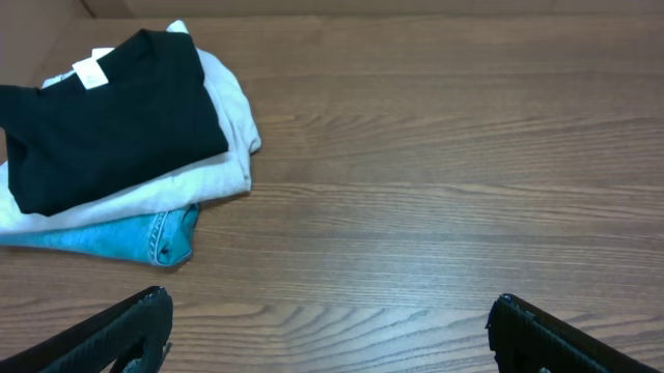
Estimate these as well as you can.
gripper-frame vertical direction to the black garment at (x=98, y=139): down
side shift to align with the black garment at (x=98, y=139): left by 26 centimeters
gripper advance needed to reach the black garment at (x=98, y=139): 28 centimeters
